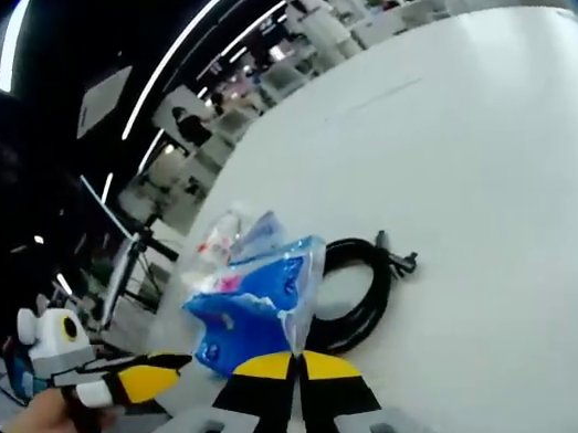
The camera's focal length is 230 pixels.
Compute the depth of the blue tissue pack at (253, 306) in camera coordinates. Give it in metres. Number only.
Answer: 0.124
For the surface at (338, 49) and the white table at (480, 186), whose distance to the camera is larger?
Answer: surface at (338, 49)
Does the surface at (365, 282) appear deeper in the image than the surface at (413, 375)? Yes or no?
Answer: Yes.
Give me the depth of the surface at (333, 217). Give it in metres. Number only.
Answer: 0.270
